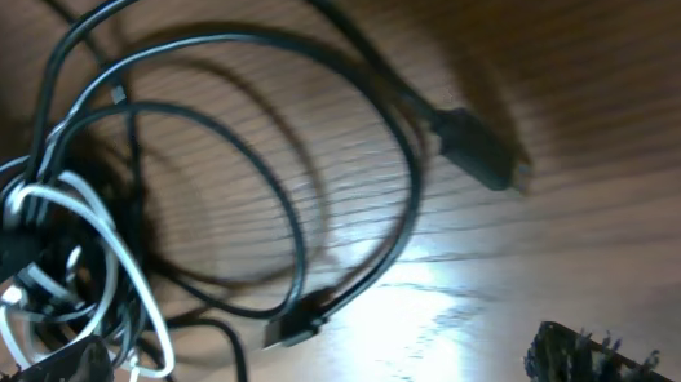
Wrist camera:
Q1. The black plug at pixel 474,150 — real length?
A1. I'd guess 38mm.

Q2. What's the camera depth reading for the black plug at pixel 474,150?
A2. I'd estimate 141mm.

